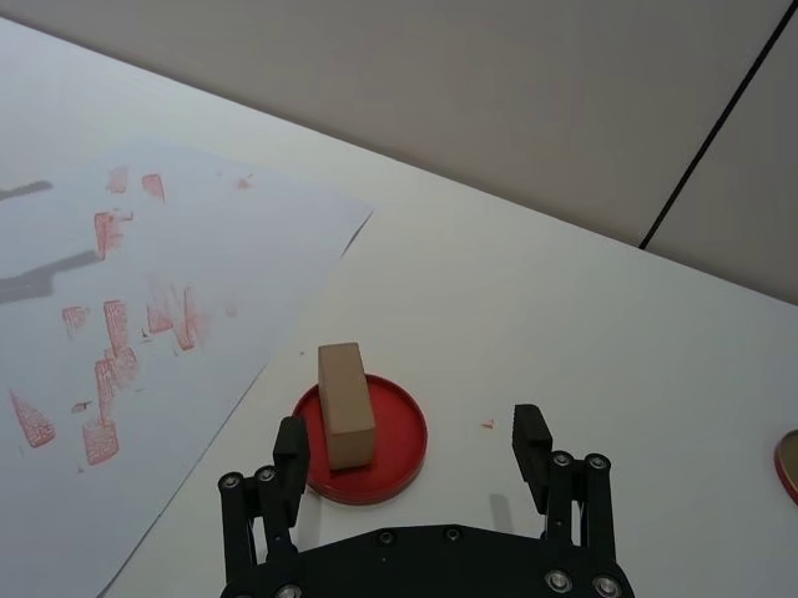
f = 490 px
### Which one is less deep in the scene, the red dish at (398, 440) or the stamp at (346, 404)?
stamp

